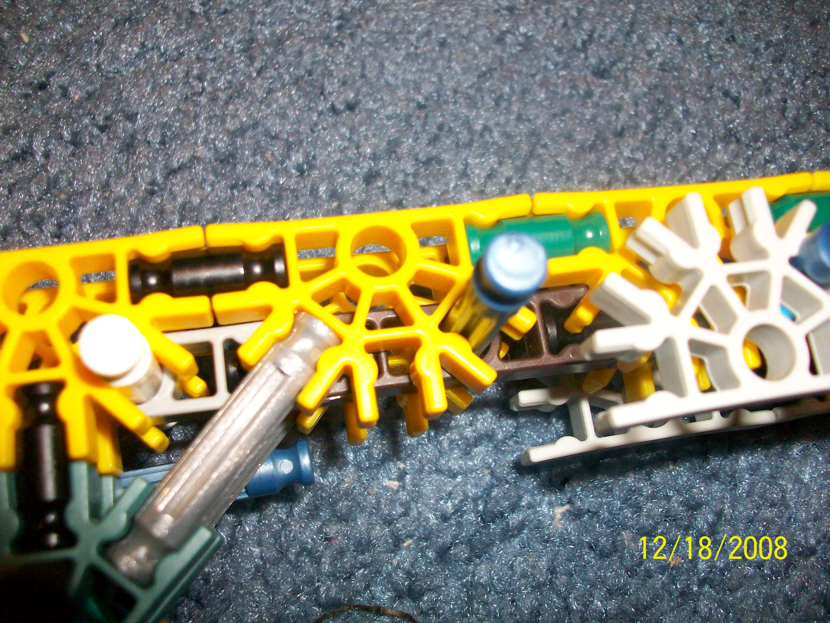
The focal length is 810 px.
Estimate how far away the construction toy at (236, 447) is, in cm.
8.9
